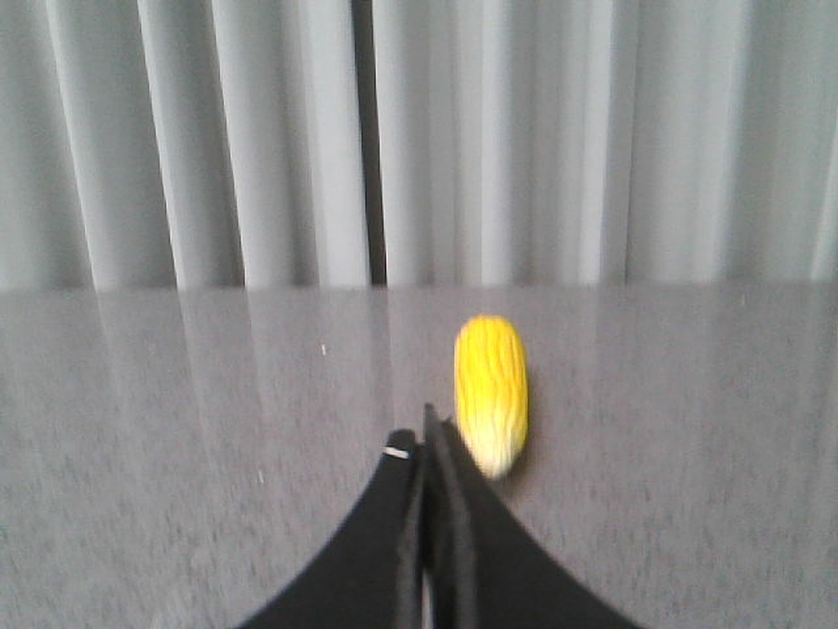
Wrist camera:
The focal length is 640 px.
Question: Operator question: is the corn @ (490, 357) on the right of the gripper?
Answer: yep

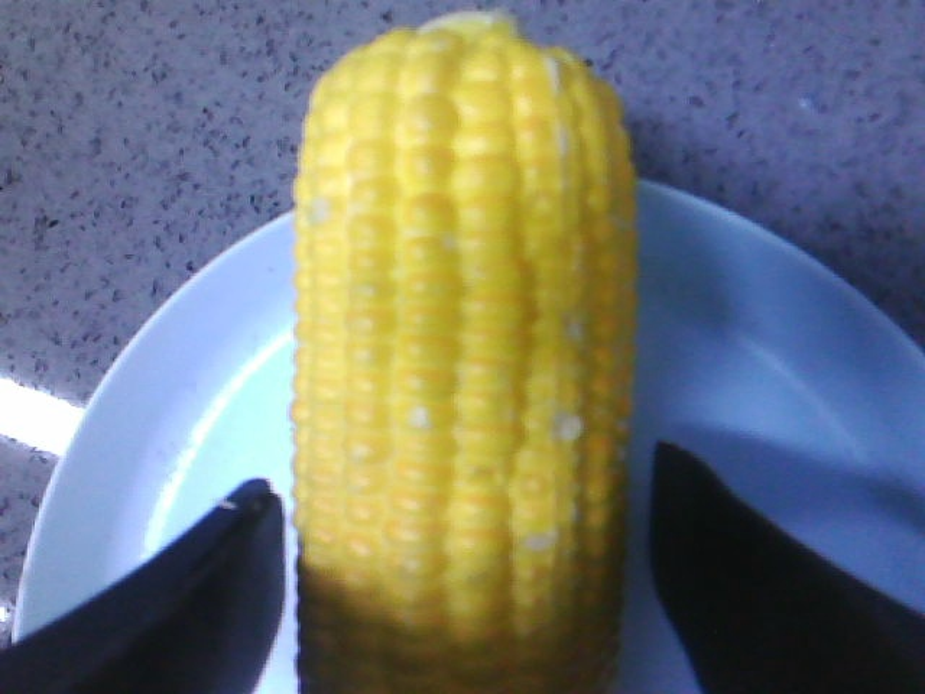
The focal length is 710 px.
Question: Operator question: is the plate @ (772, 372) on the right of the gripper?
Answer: yep

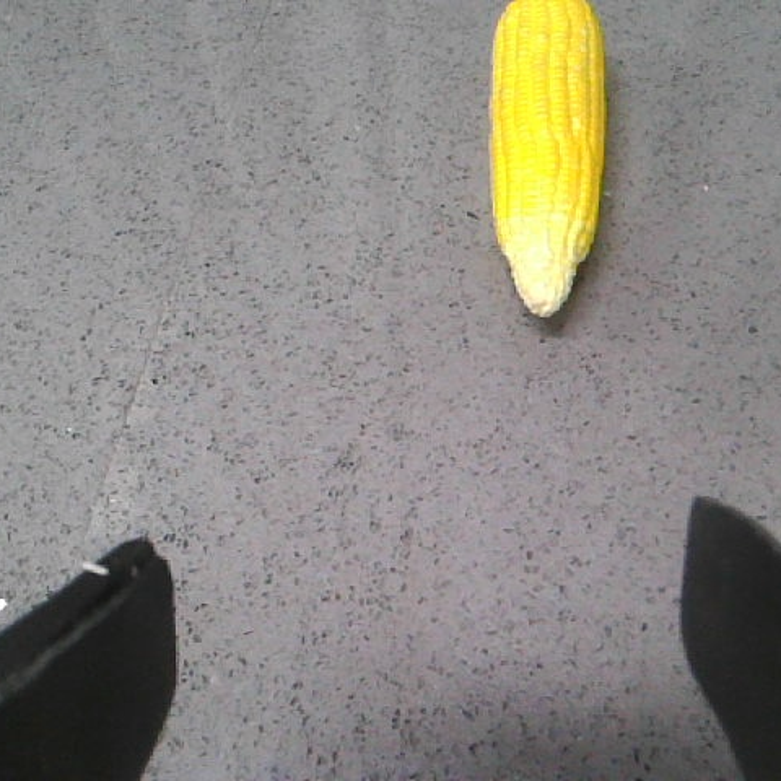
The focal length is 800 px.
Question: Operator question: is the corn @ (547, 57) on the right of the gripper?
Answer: yep

